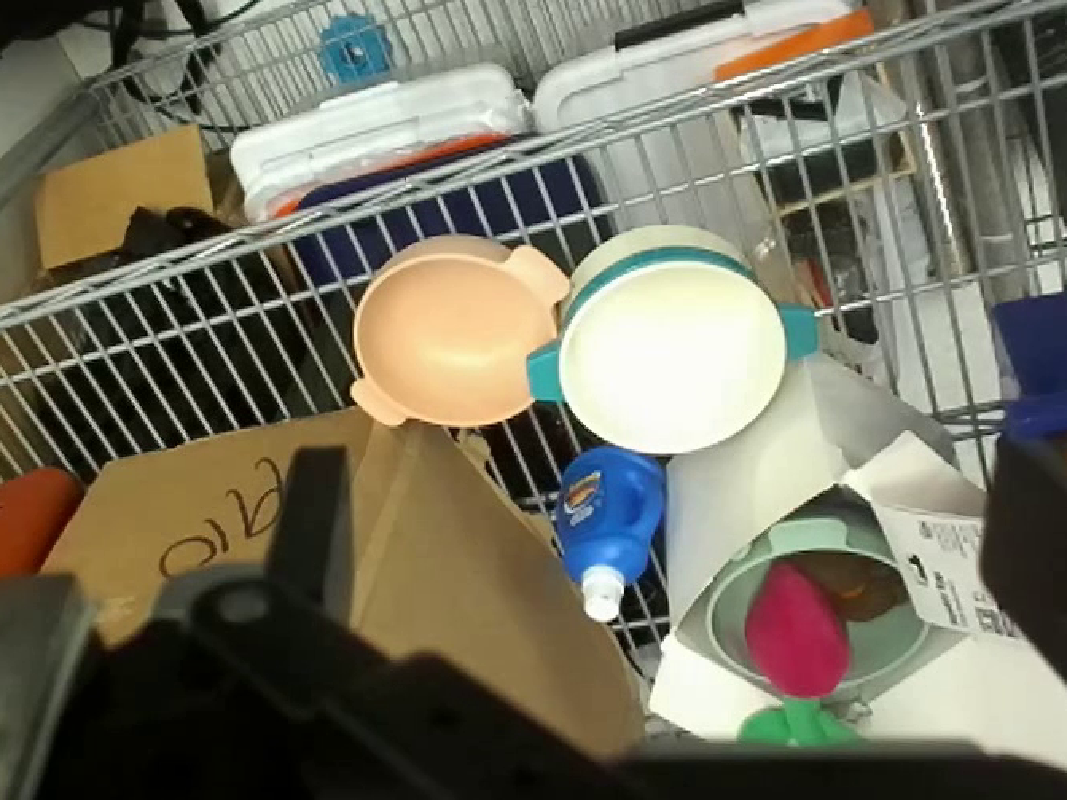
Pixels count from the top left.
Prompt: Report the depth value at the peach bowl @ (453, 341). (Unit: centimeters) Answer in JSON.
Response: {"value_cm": 72.9}

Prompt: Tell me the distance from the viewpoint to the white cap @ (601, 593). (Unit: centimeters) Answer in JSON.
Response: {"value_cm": 68.7}

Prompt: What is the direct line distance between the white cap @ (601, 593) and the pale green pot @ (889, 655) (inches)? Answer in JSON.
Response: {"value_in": 6.4}

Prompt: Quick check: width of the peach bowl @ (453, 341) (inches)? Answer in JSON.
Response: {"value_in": 4.7}

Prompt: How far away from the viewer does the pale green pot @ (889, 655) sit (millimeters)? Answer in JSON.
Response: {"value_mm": 653}

